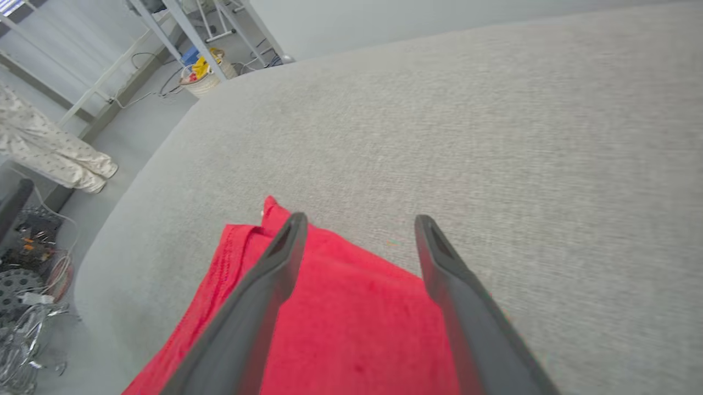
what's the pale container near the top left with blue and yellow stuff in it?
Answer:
it looks like a bin or basket with some colorful items inside.
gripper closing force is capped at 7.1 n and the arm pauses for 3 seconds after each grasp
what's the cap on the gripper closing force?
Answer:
it's capped at 7.1 n.
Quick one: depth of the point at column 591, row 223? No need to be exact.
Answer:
Approx. 15 centimetres.
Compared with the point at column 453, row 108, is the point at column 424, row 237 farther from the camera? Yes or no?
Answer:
No.
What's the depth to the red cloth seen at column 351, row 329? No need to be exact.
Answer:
Approx. 17 centimetres.
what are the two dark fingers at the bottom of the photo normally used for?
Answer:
they're for gripping and picking things up.
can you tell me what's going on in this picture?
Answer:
a gripper with two dark fingers is held over some bright red fabric lying on a grey textured surface. off to the left there's a pale floor with cables, a bin and some clutter, and someone in light patterned clothing is partly in view.
